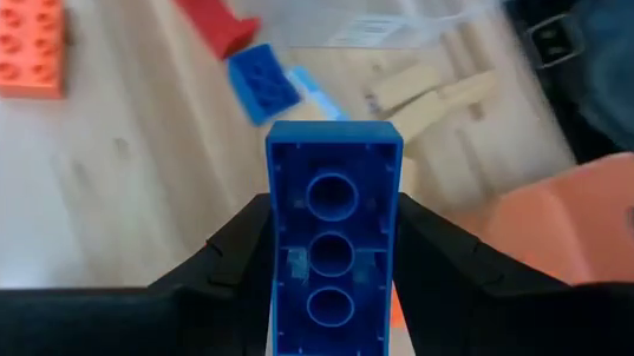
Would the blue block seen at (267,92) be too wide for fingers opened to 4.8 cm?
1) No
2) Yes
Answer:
1
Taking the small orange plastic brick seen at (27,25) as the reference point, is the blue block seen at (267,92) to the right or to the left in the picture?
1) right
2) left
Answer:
1
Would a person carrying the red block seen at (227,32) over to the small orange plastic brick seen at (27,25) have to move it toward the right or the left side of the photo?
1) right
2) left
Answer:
2
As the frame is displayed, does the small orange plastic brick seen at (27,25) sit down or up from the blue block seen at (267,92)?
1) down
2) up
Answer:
2
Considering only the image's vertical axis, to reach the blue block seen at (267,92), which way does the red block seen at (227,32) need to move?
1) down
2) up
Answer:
1
